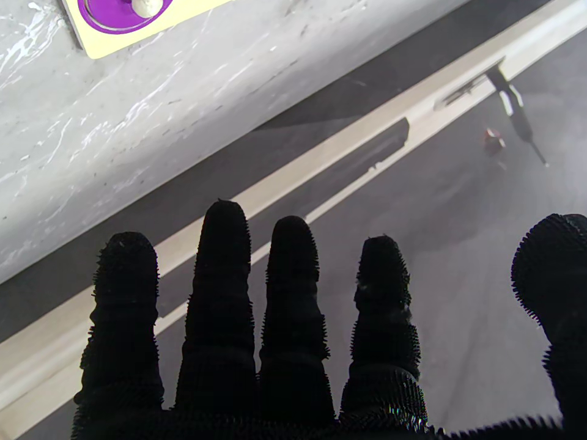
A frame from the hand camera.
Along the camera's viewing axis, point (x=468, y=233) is 68 cm out.
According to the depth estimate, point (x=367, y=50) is 54 cm from the camera.
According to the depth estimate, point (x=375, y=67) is 61 cm from the camera.
